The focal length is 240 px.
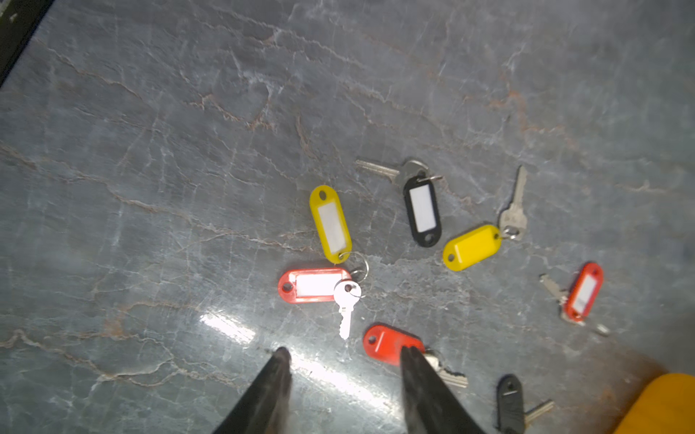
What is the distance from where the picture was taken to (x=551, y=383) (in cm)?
20.2

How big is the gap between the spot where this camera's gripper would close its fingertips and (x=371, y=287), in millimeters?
78

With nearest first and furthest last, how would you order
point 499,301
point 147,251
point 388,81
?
1. point 147,251
2. point 388,81
3. point 499,301

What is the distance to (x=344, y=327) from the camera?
6.64 inches

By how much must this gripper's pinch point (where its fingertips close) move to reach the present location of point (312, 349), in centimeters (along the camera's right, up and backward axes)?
(-2.2, -3.3, -7.0)

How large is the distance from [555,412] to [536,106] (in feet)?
0.777

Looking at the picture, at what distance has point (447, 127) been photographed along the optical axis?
0.174 m

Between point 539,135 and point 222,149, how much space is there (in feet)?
0.756

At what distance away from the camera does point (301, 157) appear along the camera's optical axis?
0.517ft

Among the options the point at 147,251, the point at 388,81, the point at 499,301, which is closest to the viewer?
the point at 147,251

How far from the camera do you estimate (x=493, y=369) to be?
7.55 inches

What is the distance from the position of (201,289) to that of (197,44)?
138 millimetres

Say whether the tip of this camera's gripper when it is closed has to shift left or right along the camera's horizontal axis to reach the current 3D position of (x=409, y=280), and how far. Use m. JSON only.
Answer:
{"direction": "right", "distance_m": 0.046}

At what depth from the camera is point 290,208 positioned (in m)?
0.158

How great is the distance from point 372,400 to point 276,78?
216mm

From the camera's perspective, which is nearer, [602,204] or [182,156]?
[182,156]

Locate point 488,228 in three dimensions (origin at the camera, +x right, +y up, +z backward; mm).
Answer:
(107, -6, -181)

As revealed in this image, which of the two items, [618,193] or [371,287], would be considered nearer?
[371,287]

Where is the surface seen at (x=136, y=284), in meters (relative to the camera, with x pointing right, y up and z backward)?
(-0.124, -0.037, -0.145)

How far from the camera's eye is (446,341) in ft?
0.601

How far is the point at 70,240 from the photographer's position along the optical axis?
138 mm

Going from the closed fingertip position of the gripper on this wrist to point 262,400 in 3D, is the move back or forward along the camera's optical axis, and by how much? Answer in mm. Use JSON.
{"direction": "back", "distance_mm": 28}

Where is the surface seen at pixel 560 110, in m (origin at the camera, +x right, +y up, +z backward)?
(0.169, 0.080, -0.190)

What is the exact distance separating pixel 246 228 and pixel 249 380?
3.70 inches

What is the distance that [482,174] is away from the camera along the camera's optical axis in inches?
7.13

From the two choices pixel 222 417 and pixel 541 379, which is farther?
pixel 541 379

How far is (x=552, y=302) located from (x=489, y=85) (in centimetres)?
17.0
